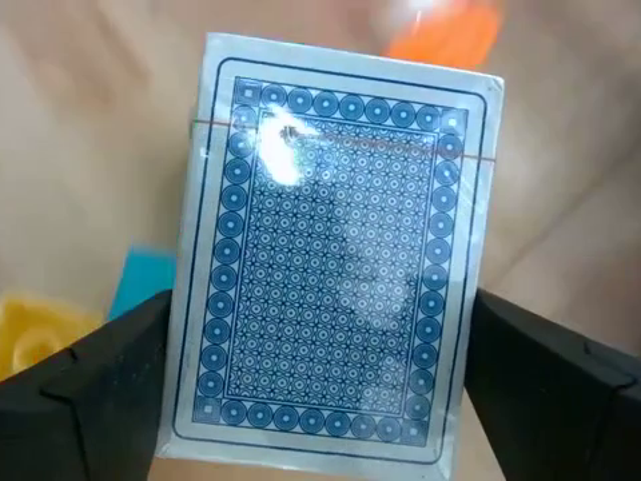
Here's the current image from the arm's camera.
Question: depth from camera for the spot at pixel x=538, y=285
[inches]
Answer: 8 inches.

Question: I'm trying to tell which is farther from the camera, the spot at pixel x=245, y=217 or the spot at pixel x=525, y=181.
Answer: The spot at pixel x=525, y=181.

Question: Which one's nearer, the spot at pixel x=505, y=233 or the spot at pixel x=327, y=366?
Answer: The spot at pixel x=327, y=366.

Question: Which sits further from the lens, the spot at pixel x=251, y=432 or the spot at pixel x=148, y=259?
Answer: The spot at pixel x=148, y=259.

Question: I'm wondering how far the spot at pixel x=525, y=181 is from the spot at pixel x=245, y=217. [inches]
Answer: 7 inches.

